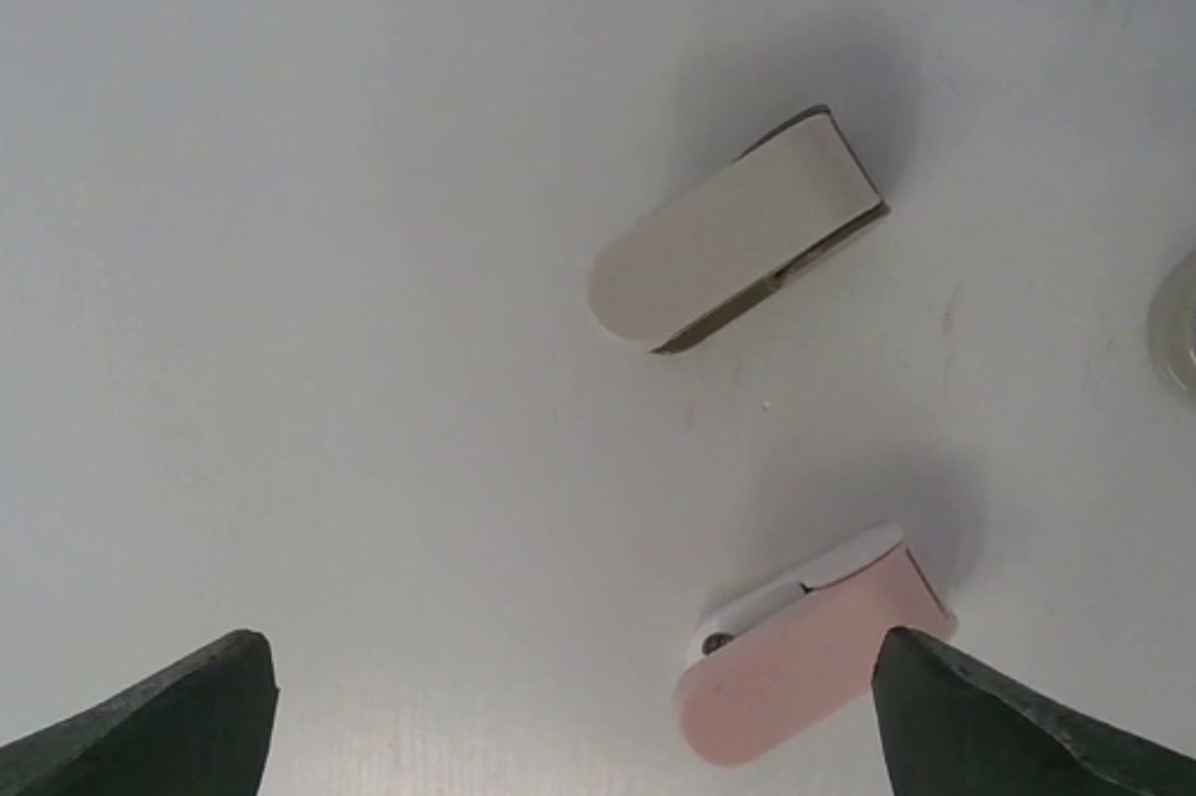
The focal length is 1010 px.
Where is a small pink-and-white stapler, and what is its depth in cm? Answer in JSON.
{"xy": [785, 647], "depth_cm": 21.8}
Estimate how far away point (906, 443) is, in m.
0.235
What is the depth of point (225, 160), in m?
0.273
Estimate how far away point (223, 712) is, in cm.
12.6
